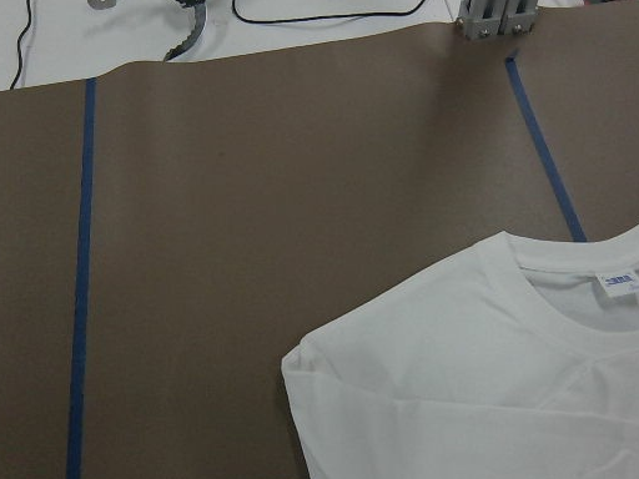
**depth from camera for the spot at (29, 145)
Write numbers in words.**
fifty-four centimetres

**Compute the depth of the spot at (277, 326) in camera coordinates. Write numbers in words.**
forty-four centimetres

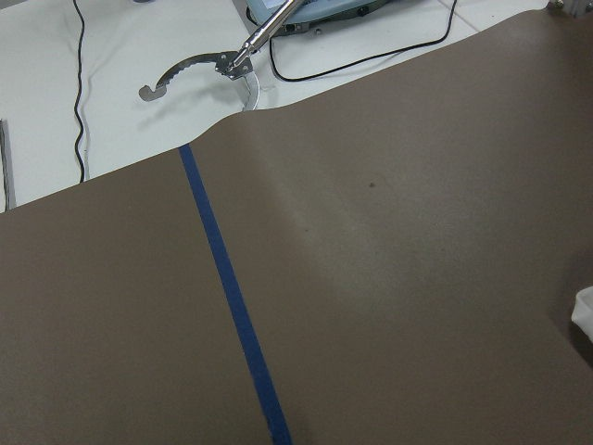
**depth from camera for the spot at (8, 239)
Write numbers in words.**
thirty-four centimetres

**Compute the depth of the spot at (22, 125) in camera coordinates. Write numbers in words.**
sixty centimetres

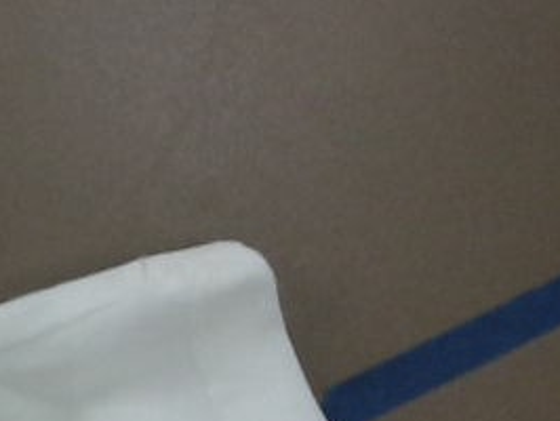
**depth from camera for the spot at (17, 59)
Write numbers in words.**
twenty-five centimetres

**Compute the depth of the spot at (32, 114) in camera coordinates. Write numbers in words.**
twenty-five centimetres

